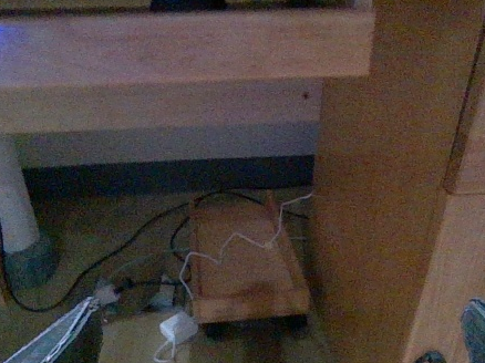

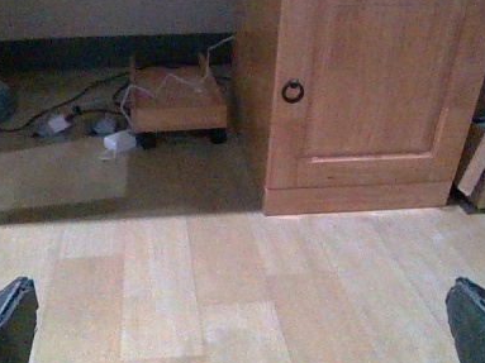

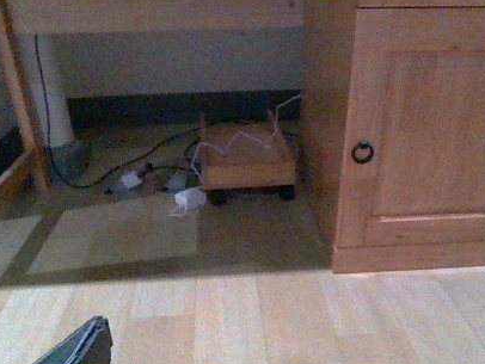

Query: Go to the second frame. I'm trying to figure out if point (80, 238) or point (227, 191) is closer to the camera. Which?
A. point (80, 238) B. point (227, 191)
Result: A. point (80, 238)
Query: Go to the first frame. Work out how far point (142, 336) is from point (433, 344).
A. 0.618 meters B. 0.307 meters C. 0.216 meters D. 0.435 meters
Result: A. 0.618 meters
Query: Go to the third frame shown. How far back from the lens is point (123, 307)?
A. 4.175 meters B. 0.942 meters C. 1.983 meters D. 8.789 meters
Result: B. 0.942 meters
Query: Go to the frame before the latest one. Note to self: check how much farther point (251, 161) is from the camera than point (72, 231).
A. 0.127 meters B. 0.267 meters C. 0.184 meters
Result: C. 0.184 meters
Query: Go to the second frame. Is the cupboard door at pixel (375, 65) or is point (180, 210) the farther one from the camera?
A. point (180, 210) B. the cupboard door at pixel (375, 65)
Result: A. point (180, 210)
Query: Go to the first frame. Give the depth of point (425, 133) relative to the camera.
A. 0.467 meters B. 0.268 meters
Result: A. 0.467 meters
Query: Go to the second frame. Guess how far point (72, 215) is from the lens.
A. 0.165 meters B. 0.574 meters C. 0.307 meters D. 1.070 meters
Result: D. 1.070 meters
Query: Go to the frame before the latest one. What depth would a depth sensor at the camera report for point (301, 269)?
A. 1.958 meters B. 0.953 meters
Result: B. 0.953 meters
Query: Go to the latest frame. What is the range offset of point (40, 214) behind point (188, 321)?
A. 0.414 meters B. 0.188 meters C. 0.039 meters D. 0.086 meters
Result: A. 0.414 meters
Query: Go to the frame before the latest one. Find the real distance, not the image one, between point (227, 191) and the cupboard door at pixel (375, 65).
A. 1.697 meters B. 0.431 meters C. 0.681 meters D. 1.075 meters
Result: B. 0.431 meters
